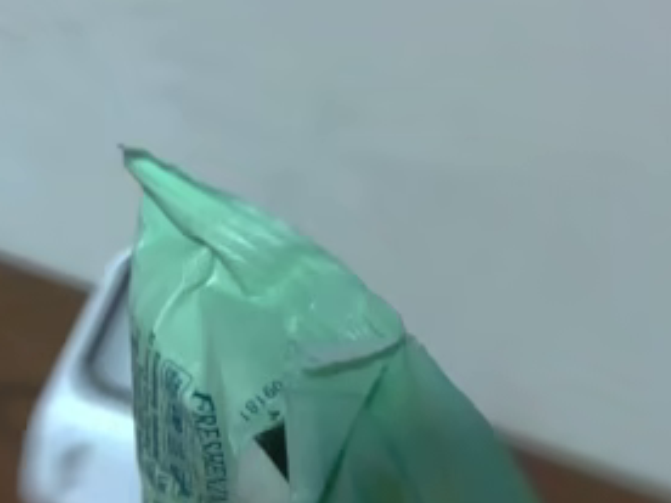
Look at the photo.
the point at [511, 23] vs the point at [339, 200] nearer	The point at [511, 23].
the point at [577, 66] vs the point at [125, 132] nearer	The point at [577, 66].
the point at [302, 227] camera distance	41 centimetres.
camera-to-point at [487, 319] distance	41 centimetres.
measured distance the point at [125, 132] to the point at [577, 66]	22 centimetres.
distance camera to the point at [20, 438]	38 centimetres.
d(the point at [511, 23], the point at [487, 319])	15 centimetres.
